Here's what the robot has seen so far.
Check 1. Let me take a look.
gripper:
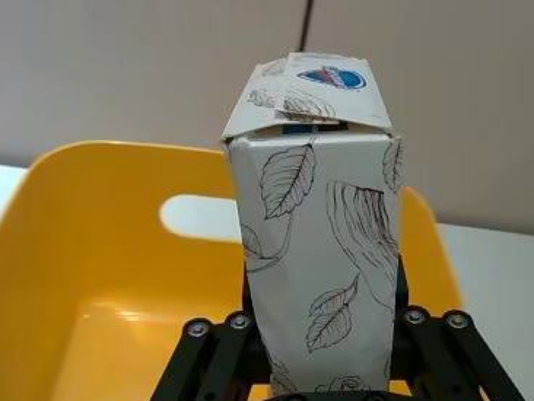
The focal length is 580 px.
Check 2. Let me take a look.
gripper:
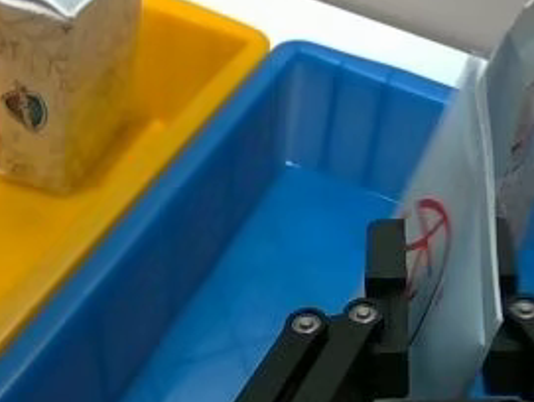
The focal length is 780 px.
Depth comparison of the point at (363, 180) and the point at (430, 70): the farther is the point at (430, 70).
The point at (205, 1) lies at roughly 49.6 centimetres from the camera.
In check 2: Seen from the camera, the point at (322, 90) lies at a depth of 35.4 centimetres.
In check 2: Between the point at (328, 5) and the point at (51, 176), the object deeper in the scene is the point at (328, 5).
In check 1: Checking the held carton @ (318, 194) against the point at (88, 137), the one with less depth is the held carton @ (318, 194).
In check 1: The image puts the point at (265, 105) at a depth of 12.5 centimetres.
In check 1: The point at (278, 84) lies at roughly 13.5 centimetres from the camera.
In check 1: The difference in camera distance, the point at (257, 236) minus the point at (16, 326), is -14.4 centimetres.
